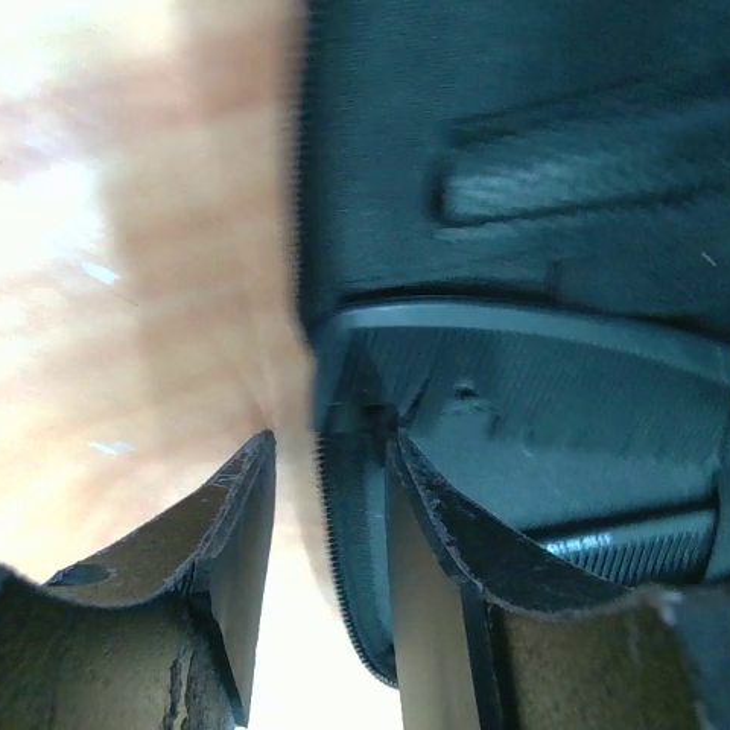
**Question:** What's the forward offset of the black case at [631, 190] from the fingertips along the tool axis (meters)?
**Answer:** 0.034 meters

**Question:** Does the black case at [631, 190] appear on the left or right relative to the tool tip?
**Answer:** right

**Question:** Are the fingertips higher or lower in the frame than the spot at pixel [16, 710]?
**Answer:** higher

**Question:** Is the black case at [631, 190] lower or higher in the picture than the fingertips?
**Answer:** higher

